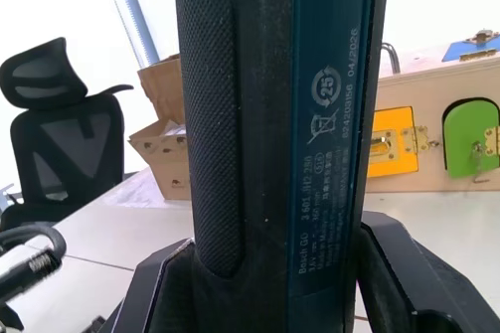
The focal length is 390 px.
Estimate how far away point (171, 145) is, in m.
0.55
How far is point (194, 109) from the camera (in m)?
0.07
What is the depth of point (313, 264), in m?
0.07
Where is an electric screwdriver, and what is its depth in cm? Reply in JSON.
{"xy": [279, 57], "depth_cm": 5.8}
